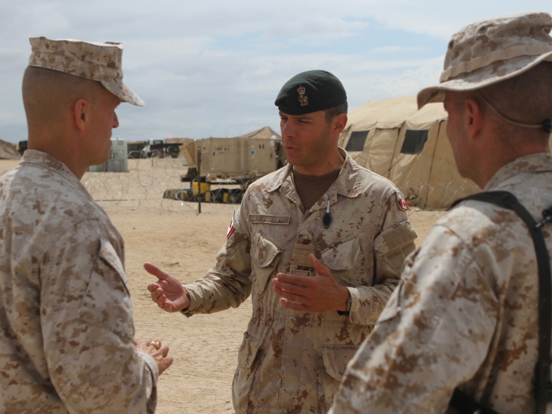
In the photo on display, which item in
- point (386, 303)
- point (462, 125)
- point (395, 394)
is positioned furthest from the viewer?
point (386, 303)

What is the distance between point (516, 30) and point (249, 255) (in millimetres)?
1927

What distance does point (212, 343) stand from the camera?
6.72 meters

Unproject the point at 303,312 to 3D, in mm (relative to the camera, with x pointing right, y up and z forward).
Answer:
(130, -504, 2933)

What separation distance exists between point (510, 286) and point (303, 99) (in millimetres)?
1790

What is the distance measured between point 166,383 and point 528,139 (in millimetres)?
4605

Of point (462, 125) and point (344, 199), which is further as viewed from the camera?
point (344, 199)

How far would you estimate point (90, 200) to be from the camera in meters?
2.11

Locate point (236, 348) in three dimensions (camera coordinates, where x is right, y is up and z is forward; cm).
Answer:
(-42, -151, 654)

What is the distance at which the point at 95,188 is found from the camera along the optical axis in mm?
22428

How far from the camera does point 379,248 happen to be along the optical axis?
296 cm

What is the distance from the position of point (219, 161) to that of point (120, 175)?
1047cm

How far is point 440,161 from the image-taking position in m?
18.7

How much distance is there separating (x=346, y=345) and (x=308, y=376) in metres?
0.23

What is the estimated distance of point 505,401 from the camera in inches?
64.9

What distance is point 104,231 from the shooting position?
201cm

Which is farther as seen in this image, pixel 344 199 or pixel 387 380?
pixel 344 199

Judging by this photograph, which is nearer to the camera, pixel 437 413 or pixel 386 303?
pixel 437 413

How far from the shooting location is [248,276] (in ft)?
11.1

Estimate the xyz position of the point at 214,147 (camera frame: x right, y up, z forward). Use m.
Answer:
(-2.12, 2.05, 20.99)

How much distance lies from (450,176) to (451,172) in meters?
0.13

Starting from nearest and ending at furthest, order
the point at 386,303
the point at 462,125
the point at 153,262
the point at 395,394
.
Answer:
the point at 395,394 < the point at 462,125 < the point at 386,303 < the point at 153,262

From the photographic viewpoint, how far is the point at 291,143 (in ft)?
10.6
